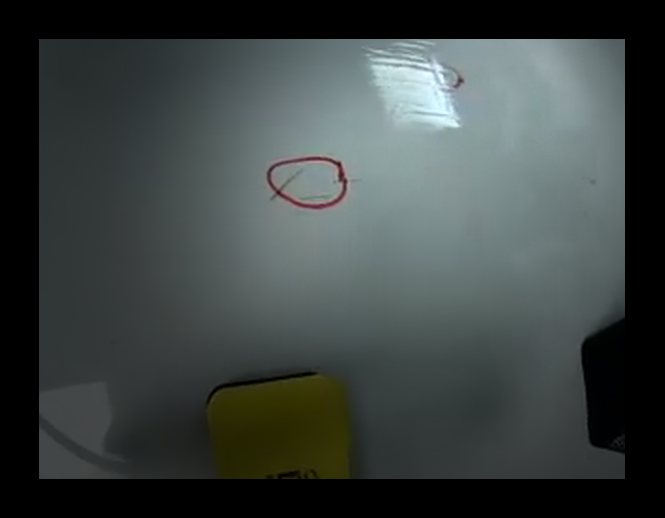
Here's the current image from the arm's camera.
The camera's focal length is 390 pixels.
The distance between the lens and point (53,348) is 130 millimeters.
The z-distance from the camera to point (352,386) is 160 millimeters.
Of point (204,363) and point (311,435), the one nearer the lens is point (311,435).
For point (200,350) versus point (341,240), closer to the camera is point (200,350).
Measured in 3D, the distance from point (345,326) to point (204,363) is 60 millimeters.
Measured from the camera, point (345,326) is 165 millimeters away.
